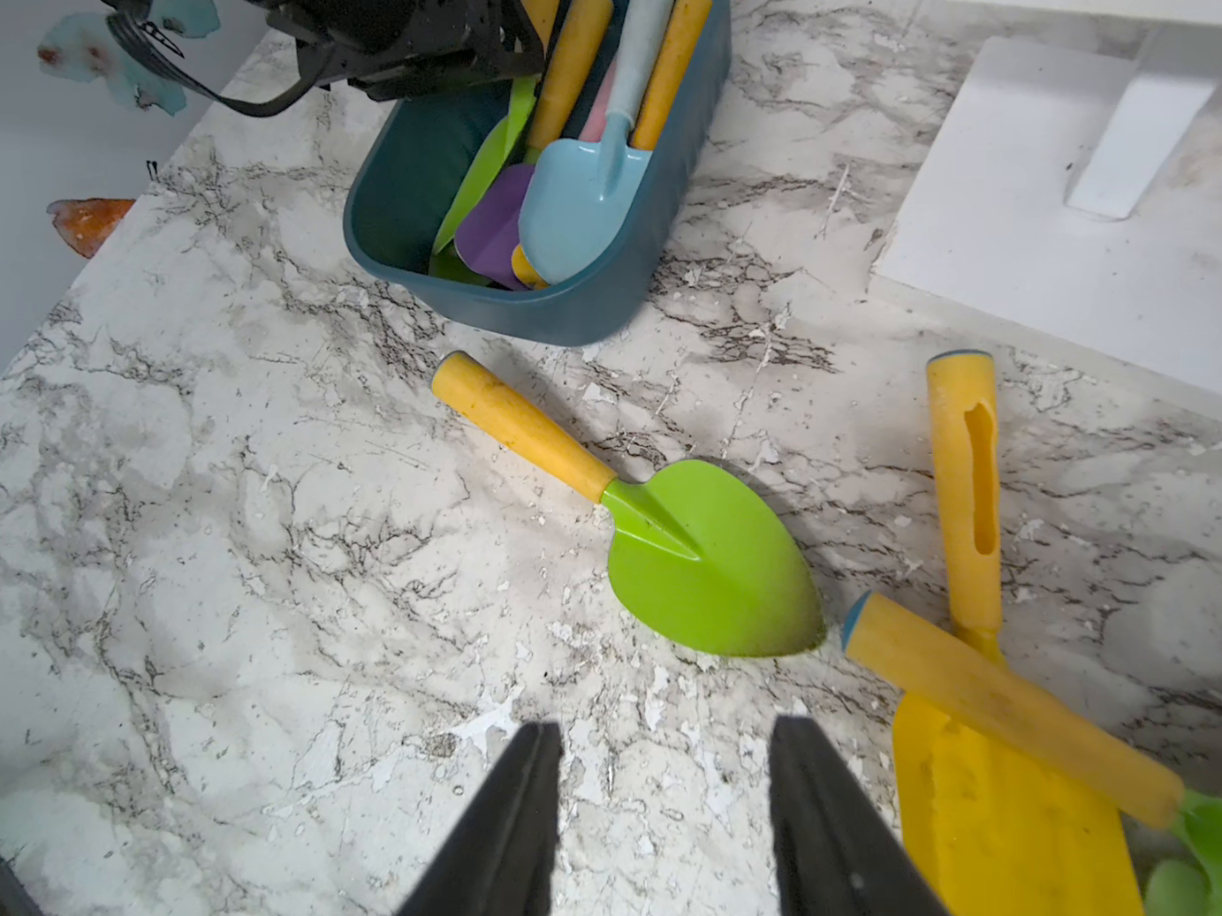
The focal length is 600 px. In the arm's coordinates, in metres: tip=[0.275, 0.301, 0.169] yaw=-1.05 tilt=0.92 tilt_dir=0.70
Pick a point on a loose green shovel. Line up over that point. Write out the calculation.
Loose green shovel: pixel (622, 519)
Going straight down, the gripper lands at: (741, 735)
Error right in the picture ≈ -0.049 m
Error up in the picture ≈ 0.083 m
Picture right, in the arm's axes = (cos(yaw), sin(yaw)) = (cos(-1.05), sin(-1.05)) = (0.498, -0.867)
Picture up, in the arm's axes = (-sin(yaw), cos(yaw)) = (0.867, 0.498)
Move = error right · picture right + error up · picture up = -0.049 · (0.498, -0.867) + 0.083 · (0.867, 0.498) = (0.048, 0.084) m
Goal = tip + move = (0.275, 0.301) + (0.048, 0.084) = (0.323, 0.385) m
Length of the move = √(0.048² + 0.084²) = 0.097 m
Lined up before the move (within 0.02 m)? 0.097 ≥ 0.02, so no
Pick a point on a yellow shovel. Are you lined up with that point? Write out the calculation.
Yellow shovel: pixel (992, 812)
Going straight down, the gripper lands at: (741, 735)
Error right in the picture ≈ 0.086 m
Error up in the picture ≈ -0.021 m
Picture right, in the arm's axes = (cos(yaw), sin(yaw)) = (cos(-1.05), sin(-1.05)) = (0.498, -0.867)
Picture up, in the arm's axes = (-sin(yaw), cos(yaw)) = (0.867, 0.498)
Move = error right · picture right + error up · picture up = 0.086 · (0.498, -0.867) + (-0.021) · (0.867, 0.498) = (0.025, -0.085) m
Goal = tip + move = (0.275, 0.301) + (0.025, -0.085) = (0.300, 0.216) m
Length of the move = √(0.025² + (-0.085)²) = 0.089 m
Lined up (within 0.02 m)? 0.089 ≥ 0.02, so no
